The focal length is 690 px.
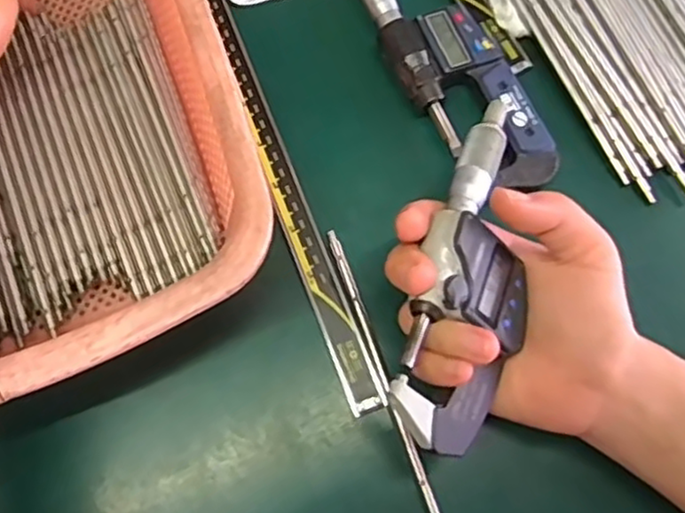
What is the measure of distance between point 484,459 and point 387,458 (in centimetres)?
4.5

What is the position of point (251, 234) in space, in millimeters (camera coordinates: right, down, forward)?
(-38, -9, 279)

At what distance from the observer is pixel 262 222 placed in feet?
0.92

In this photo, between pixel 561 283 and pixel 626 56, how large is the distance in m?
0.17

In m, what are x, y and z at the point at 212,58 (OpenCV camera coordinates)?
(-0.058, -0.088, 0.299)

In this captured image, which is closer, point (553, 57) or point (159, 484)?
point (159, 484)

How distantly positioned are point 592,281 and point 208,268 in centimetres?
15.6

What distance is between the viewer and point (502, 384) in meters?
0.31

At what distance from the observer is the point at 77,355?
259mm

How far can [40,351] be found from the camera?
0.26 metres

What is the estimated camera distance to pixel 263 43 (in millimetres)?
390

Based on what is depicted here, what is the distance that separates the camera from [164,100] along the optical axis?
1.165 ft

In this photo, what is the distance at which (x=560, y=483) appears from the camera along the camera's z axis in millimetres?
329

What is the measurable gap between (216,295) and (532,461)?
169mm

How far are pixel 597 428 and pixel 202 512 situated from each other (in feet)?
0.58

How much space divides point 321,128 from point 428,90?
61 millimetres

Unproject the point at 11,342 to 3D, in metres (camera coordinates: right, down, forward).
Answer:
(-0.157, 0.040, 0.321)

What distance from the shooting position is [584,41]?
0.39 m

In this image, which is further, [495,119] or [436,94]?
[436,94]

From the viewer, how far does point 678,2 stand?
404mm
